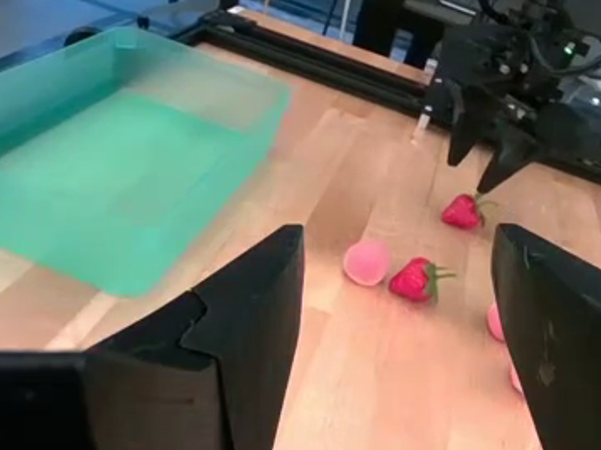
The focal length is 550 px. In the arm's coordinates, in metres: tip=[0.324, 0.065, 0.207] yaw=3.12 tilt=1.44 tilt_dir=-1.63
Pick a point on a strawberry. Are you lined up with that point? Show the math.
Strawberry: pixel (462, 210)
Spot straight below the gripper: below the image
Gap right in the image ≈ 0.145 m
Gap up in the image ≈ 0.341 m
Image right, in the arm's axes = (cos(yaw), sin(yaw)) = (cos(3.12), sin(3.12)) = (-1.000, 0.022)
Image up, in the arm's axes = (-sin(yaw), cos(yaw)) = (-0.022, -1.000)
Move = gap right × image right + gap up × image up = 0.145 × (-1.000, 0.022) + 0.341 × (-0.022, -1.000) = (-0.153, -0.338) m
Target = tip + move = (0.324, 0.065) + (-0.153, -0.338) = (0.171, -0.273) m
Length of the move = √((-0.153)² + (-0.338)²) = 0.371 m
Lined up (within 0.02 m)? 0.371 ≥ 0.02, so no
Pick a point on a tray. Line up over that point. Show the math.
Tray: pixel (79, 153)
Spot straight below the gripper: below the image
Gap right in the image ≈ -0.193 m
Gap up in the image ≈ 0.310 m
Image right, in the arm's axes = (cos(yaw), sin(yaw)) = (cos(3.12), sin(3.12)) = (-1.000, 0.022)
Image up, in the arm's axes = (-sin(yaw), cos(yaw)) = (-0.022, -1.000)
Move = gap right × image right + gap up × image up = -0.193 × (-1.000, 0.022) + 0.310 × (-0.022, -1.000) = (0.186, -0.314) m
Target = tip + move = (0.324, 0.065) + (0.186, -0.314) = (0.510, -0.249) m
Length of the move = √(0.186² + (-0.314)²) = 0.365 m
Lined up before moving (within 0.02 m)? 0.365 ≥ 0.02, so no
